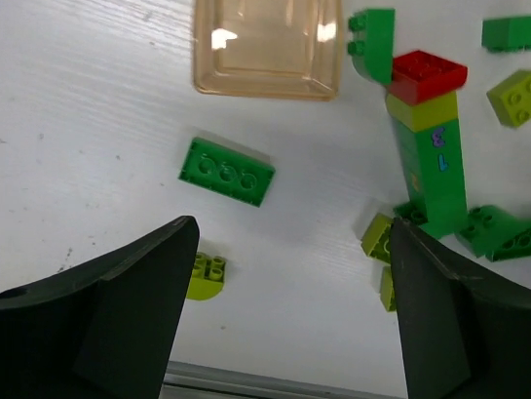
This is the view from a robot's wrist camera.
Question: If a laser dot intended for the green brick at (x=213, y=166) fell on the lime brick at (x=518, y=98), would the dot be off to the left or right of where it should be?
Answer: right

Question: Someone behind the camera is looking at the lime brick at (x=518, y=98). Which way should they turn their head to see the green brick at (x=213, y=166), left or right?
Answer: left

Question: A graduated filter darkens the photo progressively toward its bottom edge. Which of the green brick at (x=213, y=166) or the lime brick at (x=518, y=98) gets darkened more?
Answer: the green brick

